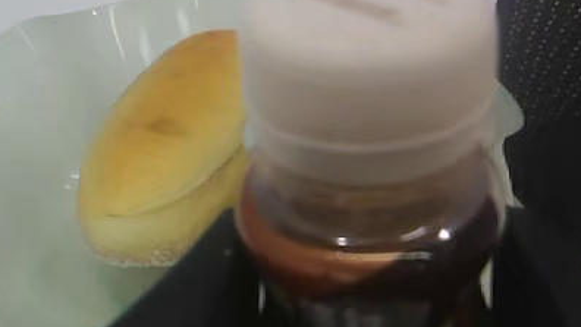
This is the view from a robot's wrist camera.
Operator: How much further along its pointing direction must the tool tip go to reach the level of the bread?
Options: 0.4 inches | 3.7 inches | 1.7 inches | 0.8 inches
Robot: 3.7 inches
Operator: How far away is the white cap from the hand's fingertips?
Options: 3.7 inches | 1.9 inches
Robot: 1.9 inches
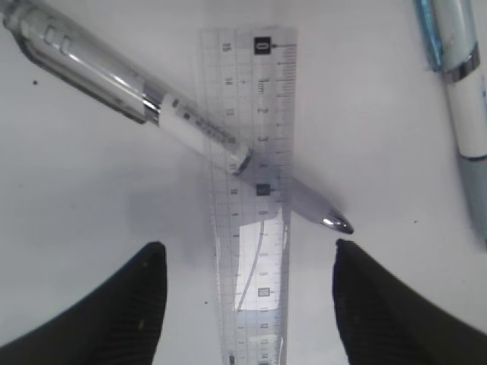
Operator: How much further along its pointing direction must the tool tip go to reach the level of the ruler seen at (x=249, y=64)?
Options: 1.9 inches | 1.2 inches | 3.1 inches | 0.7 inches
Robot: 1.2 inches
